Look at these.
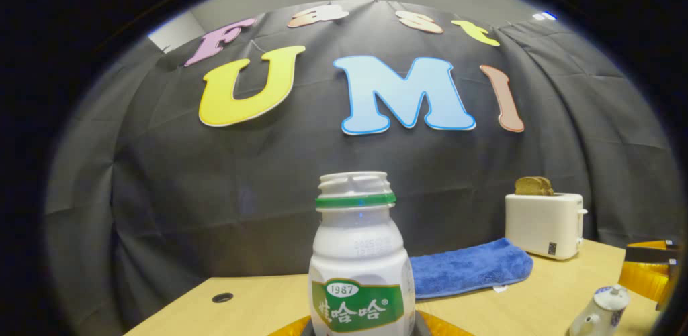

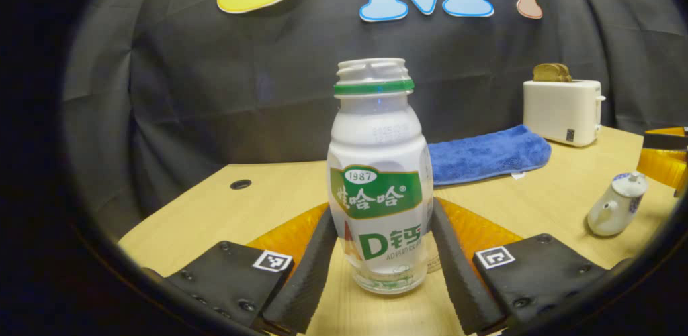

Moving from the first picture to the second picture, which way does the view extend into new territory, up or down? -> down
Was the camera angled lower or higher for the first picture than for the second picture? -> higher
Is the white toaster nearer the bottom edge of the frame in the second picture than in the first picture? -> no
